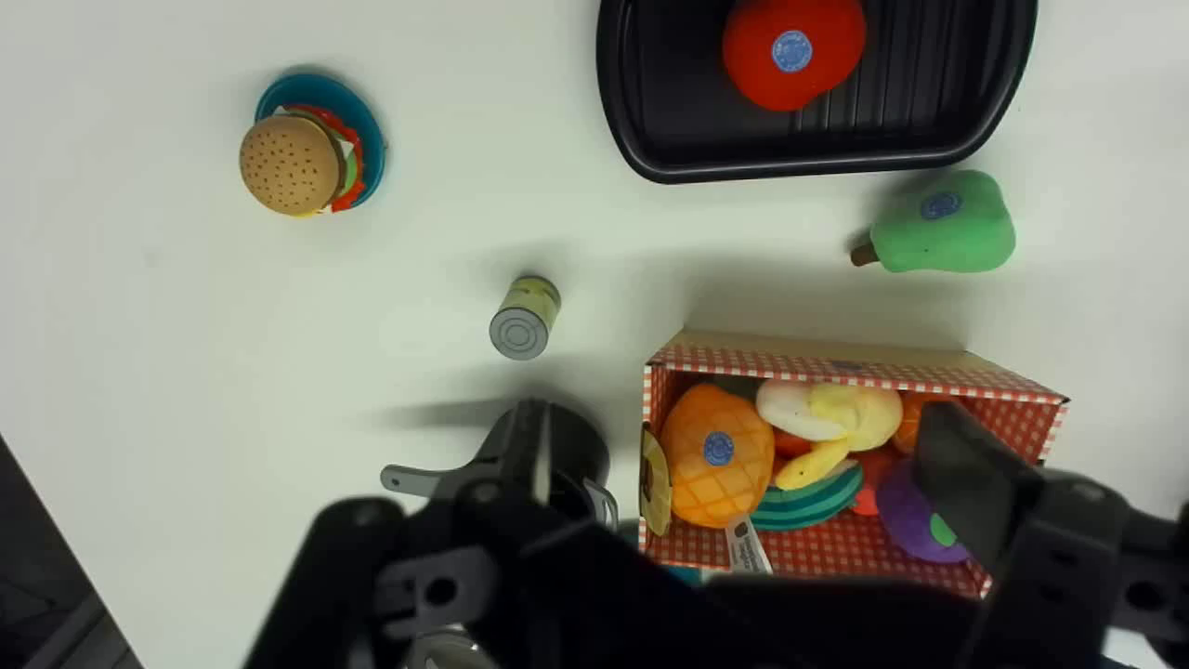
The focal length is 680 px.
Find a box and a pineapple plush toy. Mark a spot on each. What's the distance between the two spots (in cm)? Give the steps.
Box: pixel (843, 546), depth ~ 54.0 cm
Pineapple plush toy: pixel (716, 435), depth ~ 45.5 cm
Difference in the image plane ~ 15.3 cm
Depth difference = 54.0 - 45.5 = 8.5 cm
Distance = sqrt(difference in the image plane**2 + depth difference**2) = sqrt(15.3**2 + 8.5**2) = 17.5 cm
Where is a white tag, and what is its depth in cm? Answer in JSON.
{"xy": [745, 551], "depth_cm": 43.1}
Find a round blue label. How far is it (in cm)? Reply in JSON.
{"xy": [790, 47], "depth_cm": 37.1}
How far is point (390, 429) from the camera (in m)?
0.616
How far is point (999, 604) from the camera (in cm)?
8.1
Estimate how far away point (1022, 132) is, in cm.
45.2
